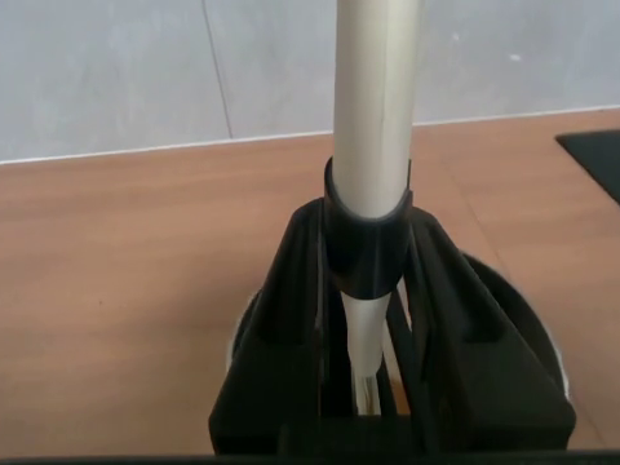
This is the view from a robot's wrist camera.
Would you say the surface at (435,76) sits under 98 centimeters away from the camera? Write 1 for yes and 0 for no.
1
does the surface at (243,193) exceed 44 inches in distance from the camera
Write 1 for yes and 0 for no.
0
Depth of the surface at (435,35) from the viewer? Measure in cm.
63.9
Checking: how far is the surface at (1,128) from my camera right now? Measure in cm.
66.5
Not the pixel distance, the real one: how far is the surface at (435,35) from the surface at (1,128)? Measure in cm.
68.1
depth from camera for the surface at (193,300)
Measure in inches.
17.6
